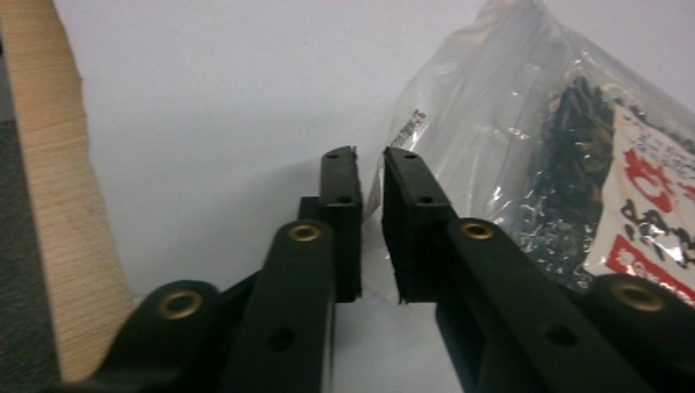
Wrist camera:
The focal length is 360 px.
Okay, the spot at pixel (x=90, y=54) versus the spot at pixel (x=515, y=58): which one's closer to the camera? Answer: spot at pixel (x=90, y=54)
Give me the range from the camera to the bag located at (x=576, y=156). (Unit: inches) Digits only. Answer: 5.2
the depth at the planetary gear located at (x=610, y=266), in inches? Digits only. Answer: not in the image
